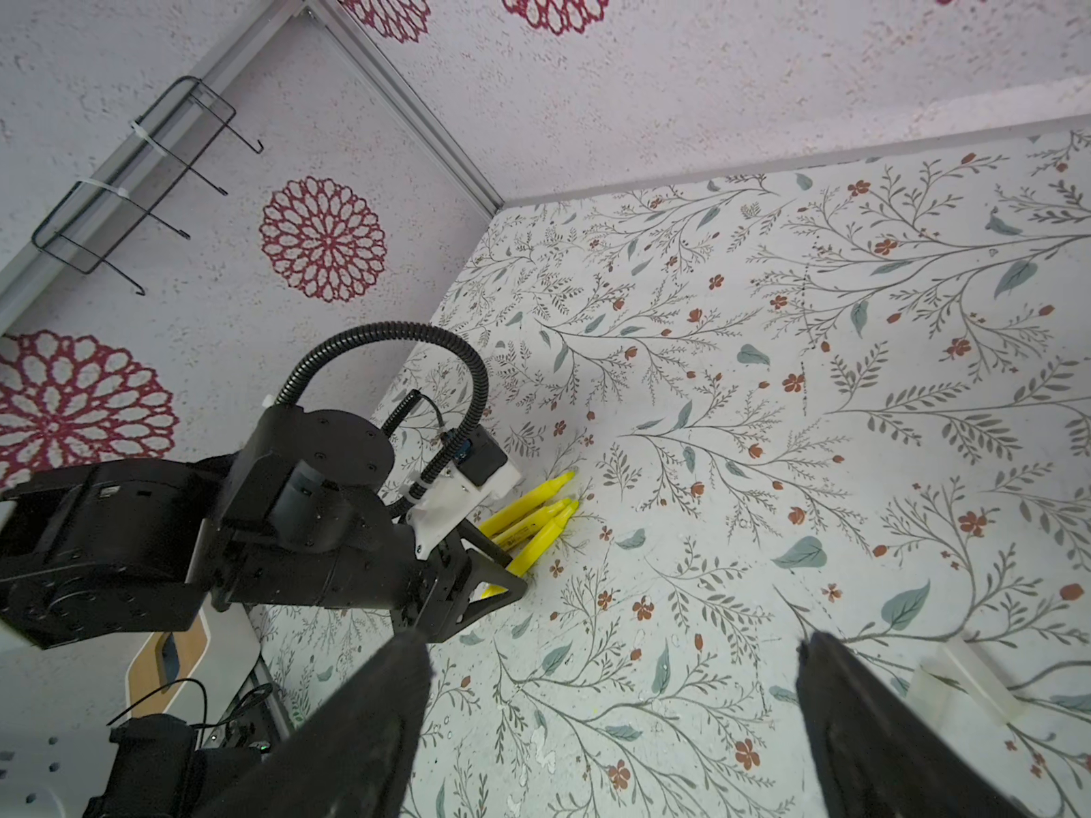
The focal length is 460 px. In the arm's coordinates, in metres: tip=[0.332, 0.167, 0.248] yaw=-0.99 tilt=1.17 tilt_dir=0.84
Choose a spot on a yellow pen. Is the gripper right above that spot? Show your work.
Yellow pen: at (545, 492)
Where the gripper would land: (833, 727)
Error right in the picture ≈ -0.213 m
Error up in the picture ≈ 0.180 m
Picture right, in the arm's axes = (cos(yaw), sin(yaw)) = (cos(-0.99), sin(-0.99)) = (0.549, -0.836)
Picture up, in the arm's axes = (-sin(yaw), cos(yaw)) = (0.836, 0.549)
Move = error right × picture right + error up × picture up = -0.213 × (0.549, -0.836) + 0.180 × (0.836, 0.549) = (0.034, 0.277) m
Goal = tip + move = (0.332, 0.167) + (0.034, 0.277) = (0.366, 0.444) m
Length of the move = √(0.034² + 0.277²) = 0.279 m
Lined up (within 0.02 m)? 0.279 ≥ 0.02, so no
